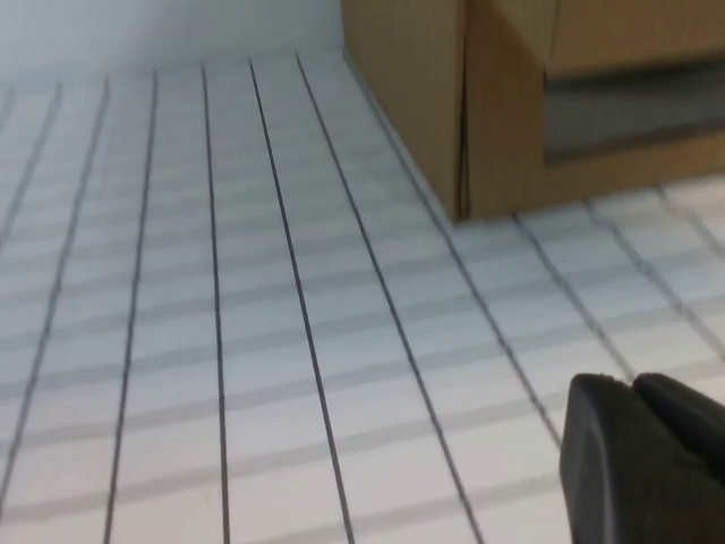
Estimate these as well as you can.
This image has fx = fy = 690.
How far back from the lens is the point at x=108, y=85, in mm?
Estimated at 722mm.

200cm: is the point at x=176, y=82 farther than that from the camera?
No

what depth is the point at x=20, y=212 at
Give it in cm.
I'd say 52.4cm.

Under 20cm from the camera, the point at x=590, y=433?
Yes

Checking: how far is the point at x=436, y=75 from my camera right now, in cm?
Maybe 43.0cm.

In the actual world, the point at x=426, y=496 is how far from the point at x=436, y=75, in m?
About 0.259m apart.

